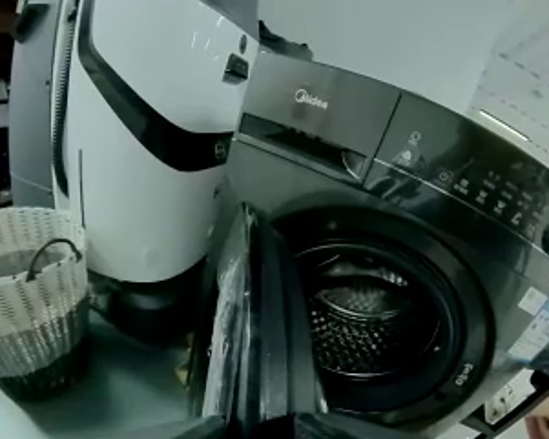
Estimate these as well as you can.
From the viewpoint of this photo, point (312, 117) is 14.4 inches away.
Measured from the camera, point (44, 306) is 17.8 inches away.
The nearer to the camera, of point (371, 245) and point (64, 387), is point (371, 245).
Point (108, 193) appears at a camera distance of 24.7 inches.
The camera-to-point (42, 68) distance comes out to 21.8 inches.
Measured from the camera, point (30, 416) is 18.3 inches away.
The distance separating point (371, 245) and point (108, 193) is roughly 23.9 inches.
